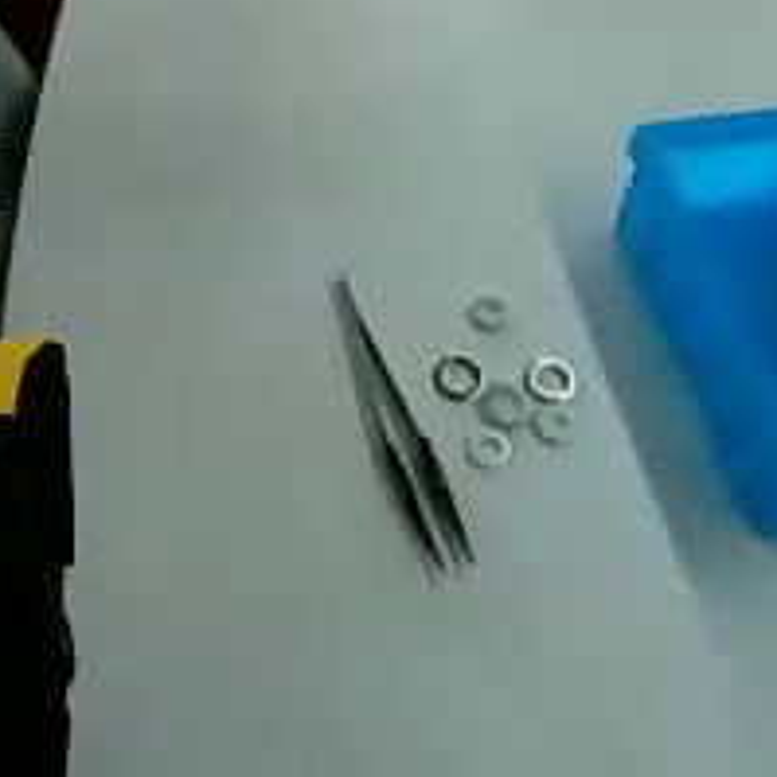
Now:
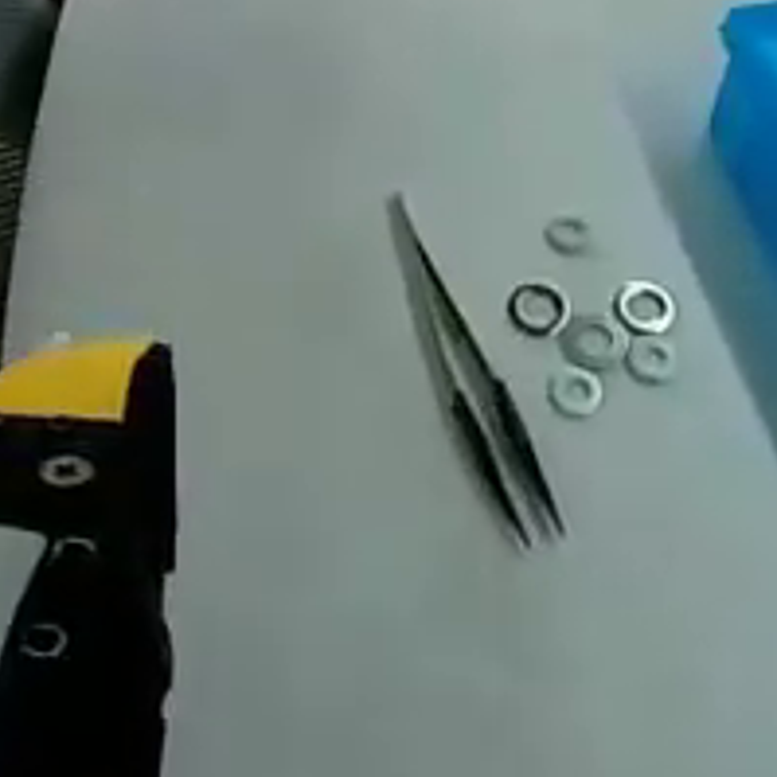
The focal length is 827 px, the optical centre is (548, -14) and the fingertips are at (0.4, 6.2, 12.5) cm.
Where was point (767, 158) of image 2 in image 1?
[666, 256]
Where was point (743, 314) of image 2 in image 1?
[637, 390]
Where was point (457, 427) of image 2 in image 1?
[387, 473]
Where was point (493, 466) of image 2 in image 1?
[418, 508]
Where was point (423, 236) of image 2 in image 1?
[364, 313]
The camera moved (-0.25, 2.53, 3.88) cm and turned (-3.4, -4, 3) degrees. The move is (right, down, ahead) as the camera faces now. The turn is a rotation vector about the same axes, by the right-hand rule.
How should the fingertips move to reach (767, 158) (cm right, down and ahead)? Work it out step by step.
In image 1: (666, 256)
Lens distortion: too large to triangulate
Depth by eye ≈ 26.2 cm
Right of the camera ≈ 7.2 cm
Down from the camera ≈ 5.7 cm
From the fingertips = (right, down, depth) - fingertips = (7.2, 5.7, 26.2) - (0.4, 6.2, 12.5) = (6.8, -0.5, 13.7) cm
Would closing now pinch that exact spot? no
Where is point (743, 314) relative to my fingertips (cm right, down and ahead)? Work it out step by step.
In image 1: (637, 390)
Lens distortion: too large to triangulate
Depth by eye ≈ 24.2 cm
Right of the camera ≈ 6.2 cm
Down from the camera ≈ 10.4 cm
From the fingertips = (right, down, depth) - fingertips = (6.2, 10.4, 24.2) - (0.4, 6.2, 12.5) = (5.8, 4.2, 11.7) cm
Would closing now pinch that exact spot? no
